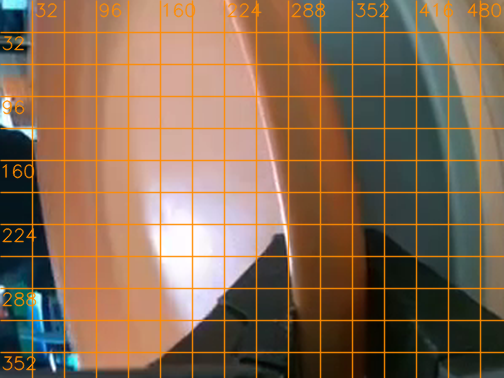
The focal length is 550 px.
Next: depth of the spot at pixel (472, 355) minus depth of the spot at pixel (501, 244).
Something like -4.4 centimeters.
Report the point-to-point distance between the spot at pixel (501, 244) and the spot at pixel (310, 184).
I get 5.1 centimeters.
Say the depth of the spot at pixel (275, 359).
Roughly 6.1 centimeters.
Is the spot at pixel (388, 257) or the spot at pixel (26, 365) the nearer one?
The nearer one is the spot at pixel (388, 257).
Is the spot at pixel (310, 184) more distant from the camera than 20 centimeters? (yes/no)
No.
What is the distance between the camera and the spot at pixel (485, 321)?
Depth: 6.9 centimeters.
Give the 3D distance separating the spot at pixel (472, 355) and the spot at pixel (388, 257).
Somewhere around 3.1 centimeters.
